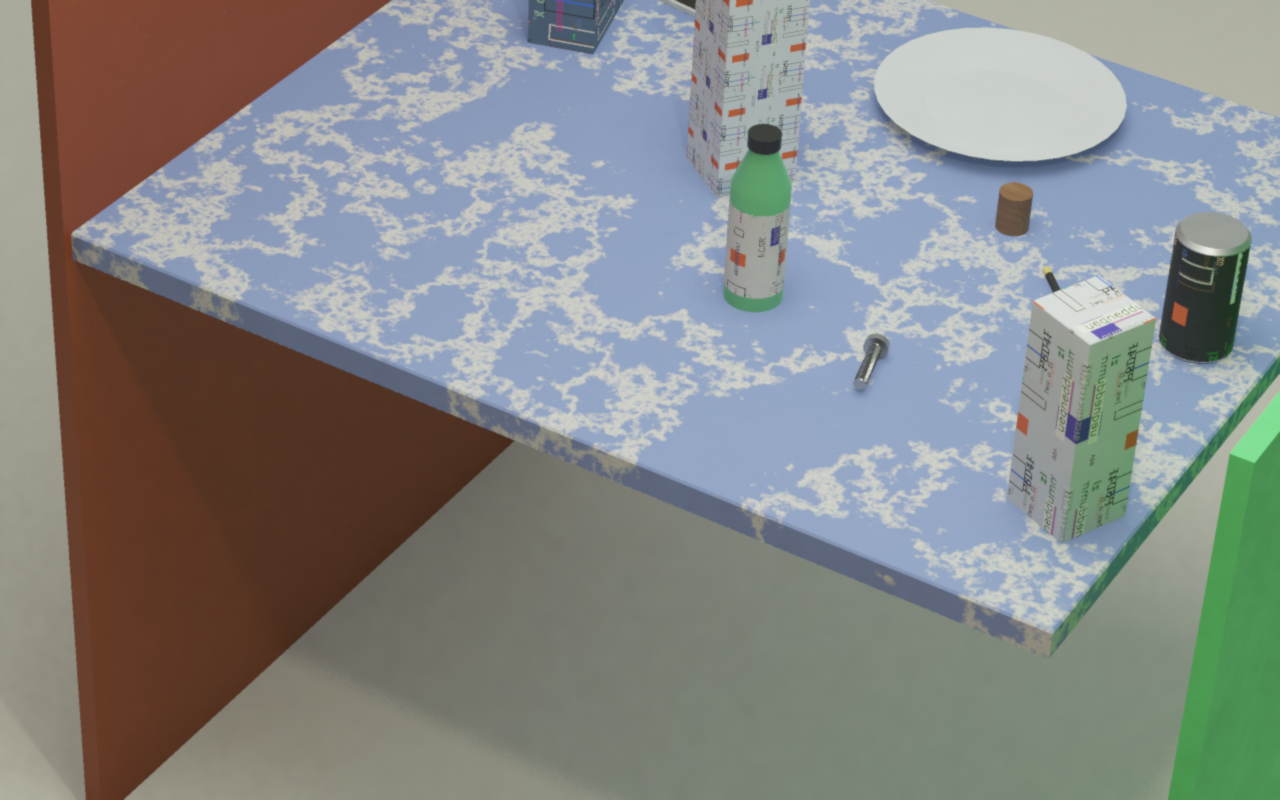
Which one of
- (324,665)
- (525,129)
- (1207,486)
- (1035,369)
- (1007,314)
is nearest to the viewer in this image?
(1035,369)

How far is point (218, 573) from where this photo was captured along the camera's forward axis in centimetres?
366.1

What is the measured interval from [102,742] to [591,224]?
77.8 cm

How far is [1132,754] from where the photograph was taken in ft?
12.384

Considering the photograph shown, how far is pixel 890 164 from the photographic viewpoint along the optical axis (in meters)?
3.359

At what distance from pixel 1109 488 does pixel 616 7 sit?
2.941 ft

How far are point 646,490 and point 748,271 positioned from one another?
0.843 ft

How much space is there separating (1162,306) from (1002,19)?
6.139 feet

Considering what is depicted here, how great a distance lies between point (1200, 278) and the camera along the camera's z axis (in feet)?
10.049

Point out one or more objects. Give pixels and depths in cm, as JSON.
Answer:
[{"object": "can", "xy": [1204, 287], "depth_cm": 306.7}, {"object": "bottle", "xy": [758, 224], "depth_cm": 309.8}]

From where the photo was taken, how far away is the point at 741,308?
10.348 ft

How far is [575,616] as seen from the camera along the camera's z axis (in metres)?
3.918

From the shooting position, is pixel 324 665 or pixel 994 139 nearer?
pixel 994 139

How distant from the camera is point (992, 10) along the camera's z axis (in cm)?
502.2

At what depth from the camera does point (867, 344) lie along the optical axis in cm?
309.8

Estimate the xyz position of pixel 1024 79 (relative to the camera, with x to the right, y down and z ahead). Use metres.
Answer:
(0.378, -0.315, 3.486)

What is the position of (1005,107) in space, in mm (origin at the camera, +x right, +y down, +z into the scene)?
(355, -284, 3442)

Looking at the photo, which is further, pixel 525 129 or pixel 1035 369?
pixel 525 129
